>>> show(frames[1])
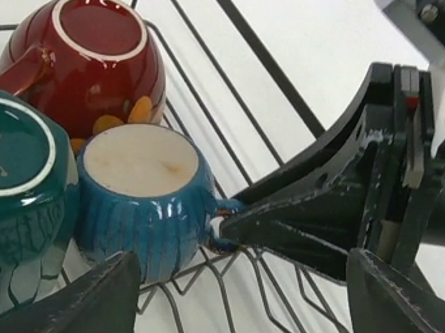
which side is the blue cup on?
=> left
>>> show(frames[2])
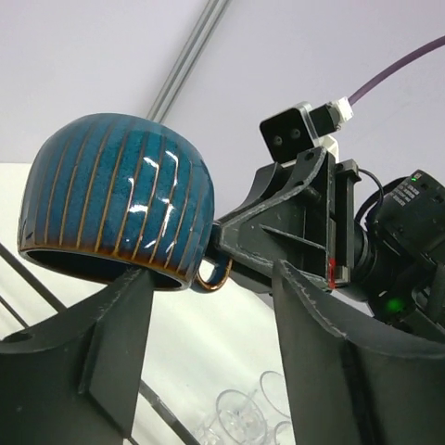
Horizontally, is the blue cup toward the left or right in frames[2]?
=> left
